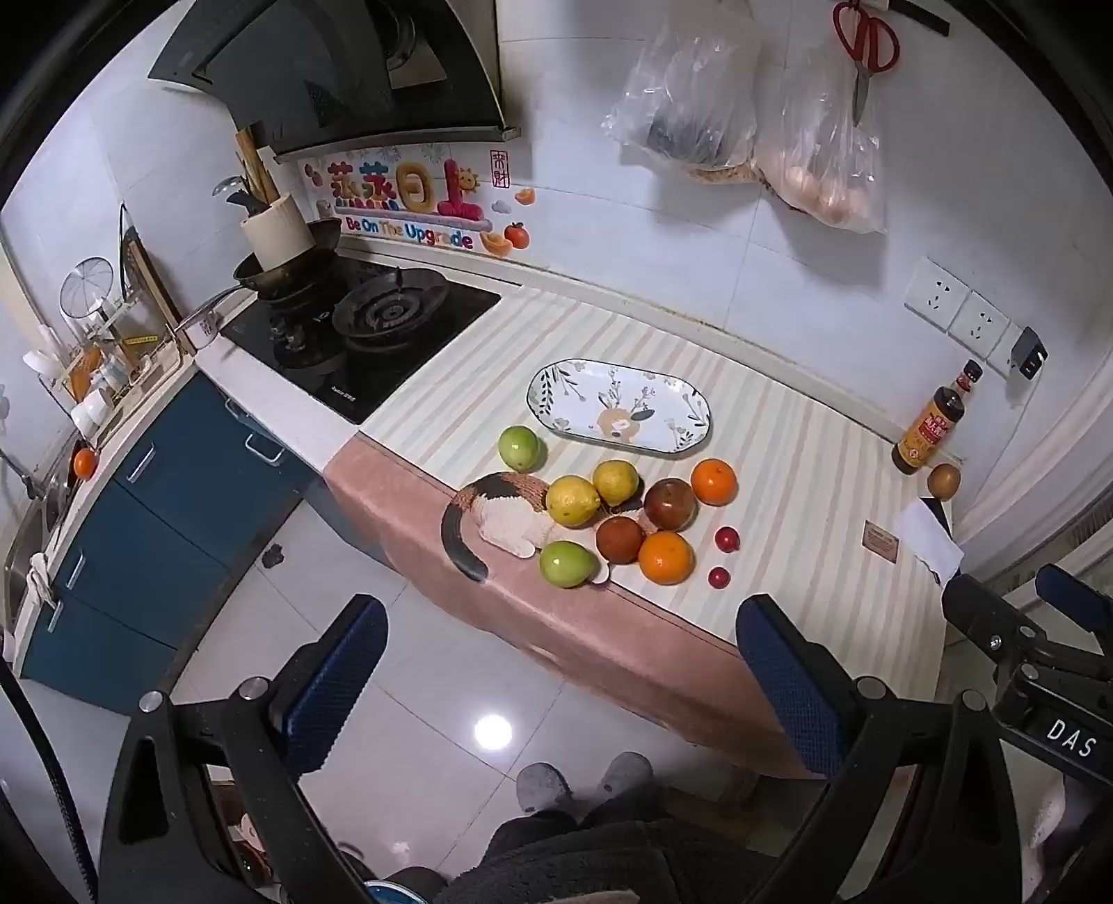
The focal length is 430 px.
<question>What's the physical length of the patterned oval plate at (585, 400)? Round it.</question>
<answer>It's about 11 inches long.</answer>
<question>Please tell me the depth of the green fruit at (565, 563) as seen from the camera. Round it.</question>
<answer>I'd estimate 18 inches.</answer>
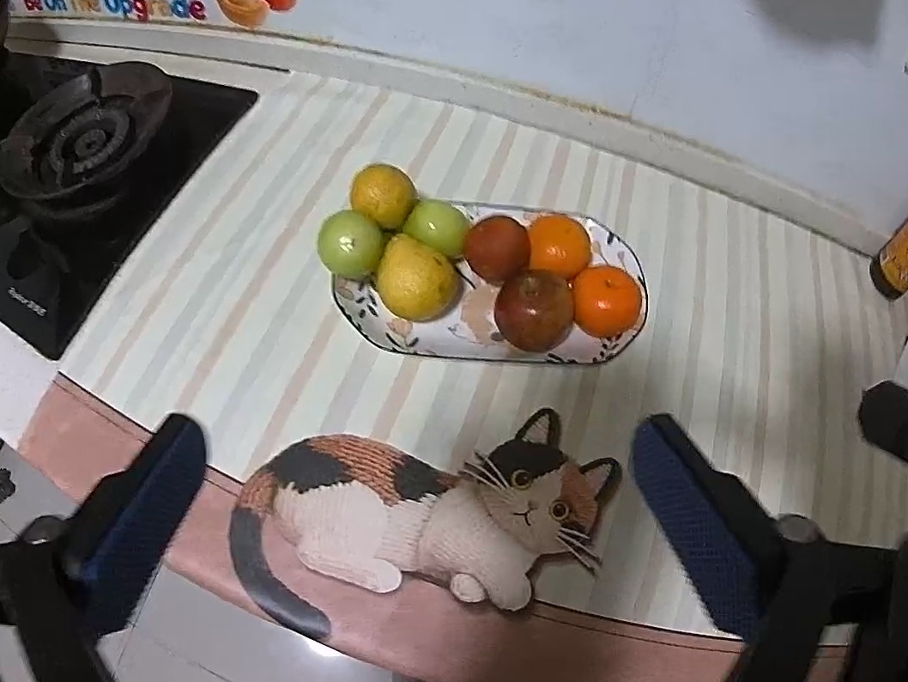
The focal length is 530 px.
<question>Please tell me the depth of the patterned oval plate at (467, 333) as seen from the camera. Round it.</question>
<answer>I'd estimate 17 inches.</answer>
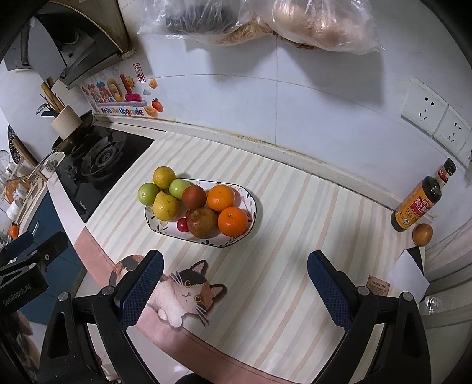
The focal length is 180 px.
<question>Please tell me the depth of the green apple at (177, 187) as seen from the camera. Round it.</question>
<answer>I'd estimate 16 inches.</answer>
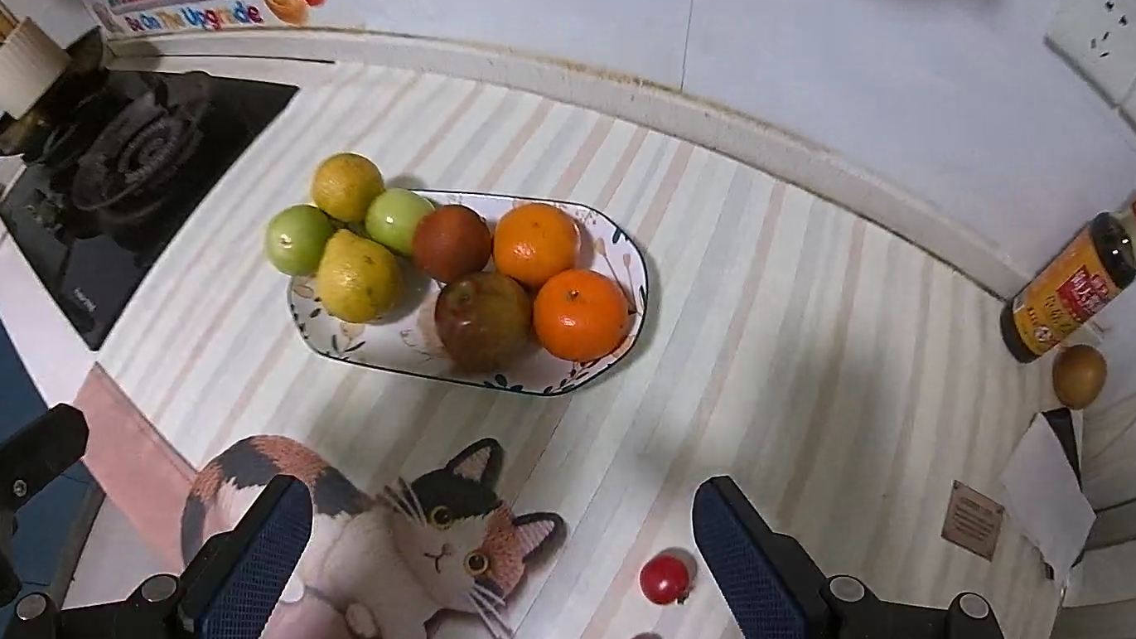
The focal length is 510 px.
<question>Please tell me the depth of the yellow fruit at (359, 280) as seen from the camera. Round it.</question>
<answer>I'd estimate 13 inches.</answer>
